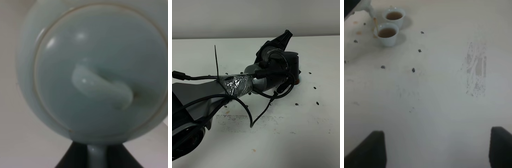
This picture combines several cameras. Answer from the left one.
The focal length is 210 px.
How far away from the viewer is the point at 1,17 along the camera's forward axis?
0.323 metres

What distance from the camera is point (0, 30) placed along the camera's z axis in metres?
0.322

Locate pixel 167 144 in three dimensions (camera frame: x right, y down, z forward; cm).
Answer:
(14.8, 10.6, 37.3)

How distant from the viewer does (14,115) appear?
0.338m

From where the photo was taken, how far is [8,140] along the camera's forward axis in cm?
33.7

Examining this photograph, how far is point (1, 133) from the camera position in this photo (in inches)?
13.09

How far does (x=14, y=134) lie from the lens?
0.339 m

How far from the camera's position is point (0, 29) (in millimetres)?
322

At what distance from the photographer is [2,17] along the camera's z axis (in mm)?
324

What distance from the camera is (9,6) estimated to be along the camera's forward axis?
1.074 ft
